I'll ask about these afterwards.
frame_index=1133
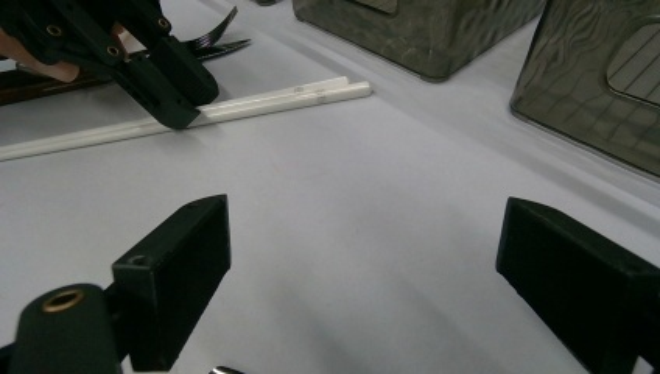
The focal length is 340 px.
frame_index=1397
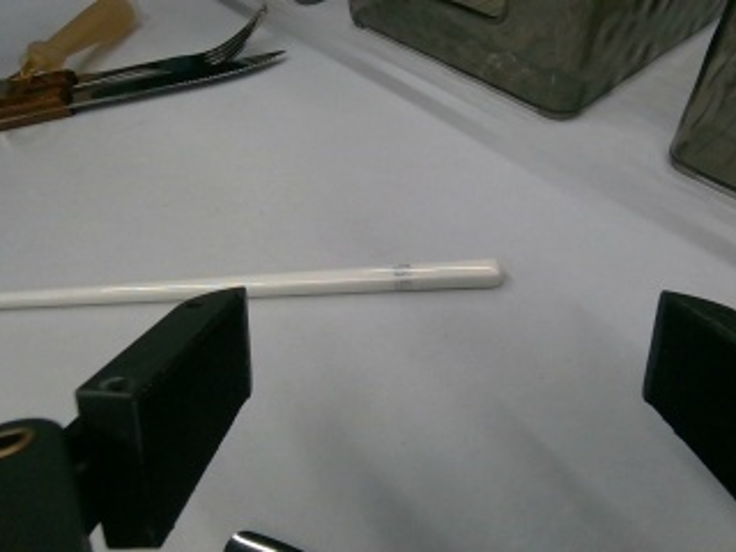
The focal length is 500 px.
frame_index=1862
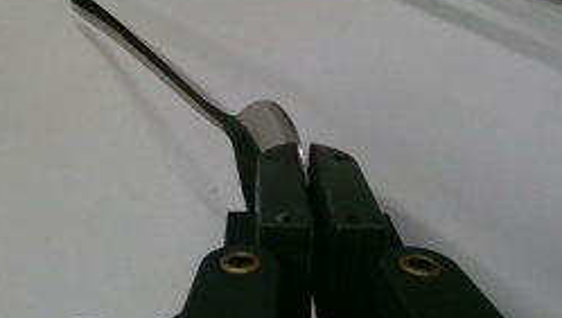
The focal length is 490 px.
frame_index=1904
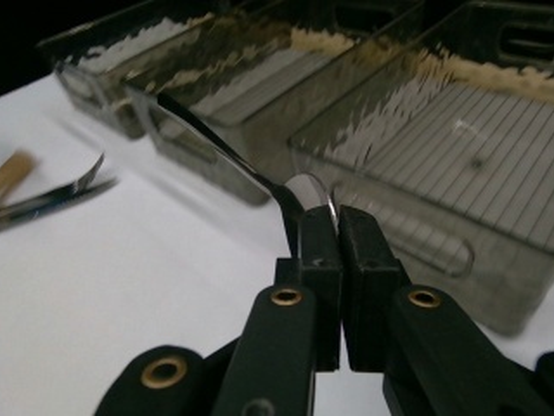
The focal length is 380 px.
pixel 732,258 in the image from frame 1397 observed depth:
150 mm
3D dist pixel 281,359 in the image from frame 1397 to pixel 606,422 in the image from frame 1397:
91 mm
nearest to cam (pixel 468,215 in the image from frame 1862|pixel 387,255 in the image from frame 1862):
pixel 387,255 in the image from frame 1862
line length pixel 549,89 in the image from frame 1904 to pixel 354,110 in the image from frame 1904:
203 mm
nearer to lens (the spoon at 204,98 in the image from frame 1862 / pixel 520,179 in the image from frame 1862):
pixel 520,179 in the image from frame 1862
